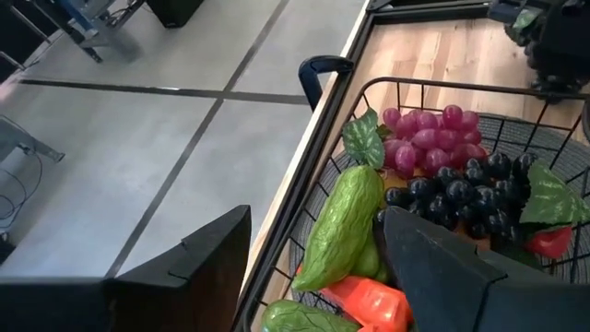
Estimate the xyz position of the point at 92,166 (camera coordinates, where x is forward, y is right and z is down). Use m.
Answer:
(2.232, -1.540, -0.021)

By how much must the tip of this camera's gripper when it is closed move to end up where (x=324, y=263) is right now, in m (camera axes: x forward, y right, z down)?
(0.135, 0.013, 0.058)

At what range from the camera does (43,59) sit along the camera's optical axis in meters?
3.922

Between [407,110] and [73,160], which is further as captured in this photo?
[73,160]

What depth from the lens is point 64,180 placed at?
7.388 feet

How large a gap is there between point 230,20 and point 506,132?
2856mm

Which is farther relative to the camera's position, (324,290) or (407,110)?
(407,110)

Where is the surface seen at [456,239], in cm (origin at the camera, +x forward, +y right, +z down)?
(7.9, 4.3, 1.9)

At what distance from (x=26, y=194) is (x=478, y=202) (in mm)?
3094

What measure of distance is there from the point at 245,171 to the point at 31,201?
184.1cm

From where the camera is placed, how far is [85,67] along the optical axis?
3288 mm

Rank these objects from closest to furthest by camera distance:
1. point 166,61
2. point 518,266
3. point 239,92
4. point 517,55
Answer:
1. point 518,266
2. point 517,55
3. point 239,92
4. point 166,61

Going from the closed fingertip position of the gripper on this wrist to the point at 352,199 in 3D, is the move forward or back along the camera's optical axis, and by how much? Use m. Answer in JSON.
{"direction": "forward", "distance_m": 0.150}

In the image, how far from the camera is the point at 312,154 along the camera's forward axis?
436 millimetres

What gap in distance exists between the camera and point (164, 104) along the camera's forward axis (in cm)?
235.9

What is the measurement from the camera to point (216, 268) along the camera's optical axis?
0.225 ft

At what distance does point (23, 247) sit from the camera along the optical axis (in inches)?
78.26

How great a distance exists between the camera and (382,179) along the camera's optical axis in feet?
0.910

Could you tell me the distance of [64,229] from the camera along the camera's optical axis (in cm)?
195.0

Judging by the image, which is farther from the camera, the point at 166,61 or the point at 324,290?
the point at 166,61

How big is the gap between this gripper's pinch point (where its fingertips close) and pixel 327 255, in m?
0.147

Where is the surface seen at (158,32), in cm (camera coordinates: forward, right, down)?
(313.4, -146.9, -144.3)

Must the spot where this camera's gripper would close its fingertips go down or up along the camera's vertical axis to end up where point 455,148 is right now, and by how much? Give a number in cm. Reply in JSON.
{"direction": "up", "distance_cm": 3.8}

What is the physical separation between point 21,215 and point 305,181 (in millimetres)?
2734

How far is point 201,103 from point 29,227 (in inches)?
58.70

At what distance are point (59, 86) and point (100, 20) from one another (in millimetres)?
960

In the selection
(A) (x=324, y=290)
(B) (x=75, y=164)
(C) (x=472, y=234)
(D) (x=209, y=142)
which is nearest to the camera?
(C) (x=472, y=234)
